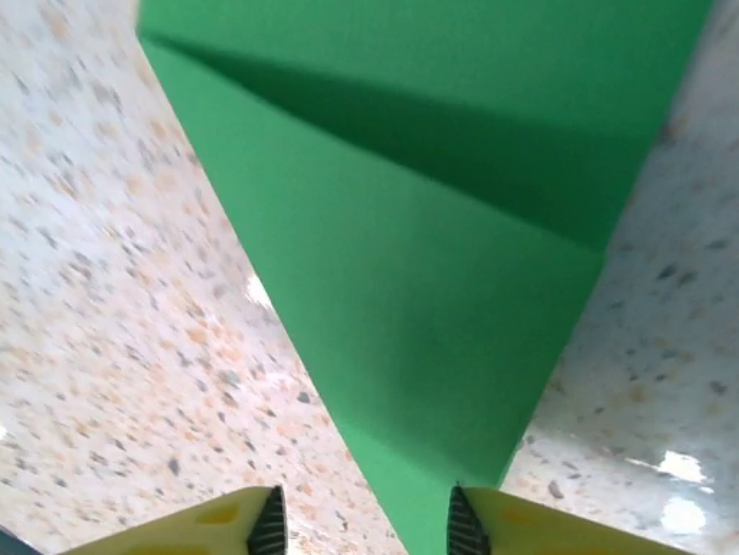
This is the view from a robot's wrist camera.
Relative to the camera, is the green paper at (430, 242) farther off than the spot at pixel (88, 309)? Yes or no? no
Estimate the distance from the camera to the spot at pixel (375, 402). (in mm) 120 millimetres
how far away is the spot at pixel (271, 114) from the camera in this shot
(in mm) 113 millimetres
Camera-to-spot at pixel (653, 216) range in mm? 94 millimetres
